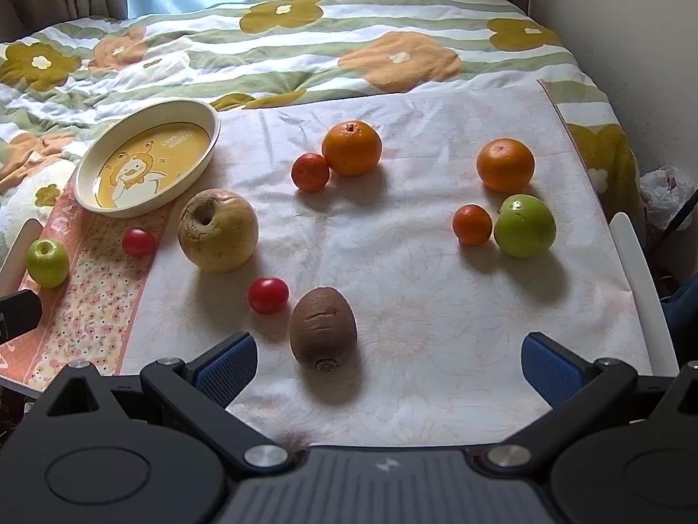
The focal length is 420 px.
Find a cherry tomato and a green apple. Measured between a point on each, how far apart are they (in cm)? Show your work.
Cherry tomato: at (268, 293), depth ≈ 31.7 cm
Green apple: at (524, 228), depth ≈ 33.3 cm
Difference in the image plane ≈ 21.5 cm
Depth difference = 33.3 - 31.7 = 1.6 cm
Total distance = sqrt(difference in the image plane^2 + depth difference^2) = sqrt(21.5^2 + 1.6^2) = 21.6 cm
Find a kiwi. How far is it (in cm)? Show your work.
Location: (323, 323)
Opposite edges: (289, 329), (356, 329)
Apparent size = 356 - 289 = 67 px
Physical size ≈ 4.9 cm
Distance from the camera = focal length * physical size / apparent size = 420 * 4.9 / 67 = 30.7 cm
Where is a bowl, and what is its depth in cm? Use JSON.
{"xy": [151, 156], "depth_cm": 45.4}
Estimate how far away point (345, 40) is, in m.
1.004
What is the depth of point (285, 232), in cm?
38.3
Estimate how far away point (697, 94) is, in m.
0.666
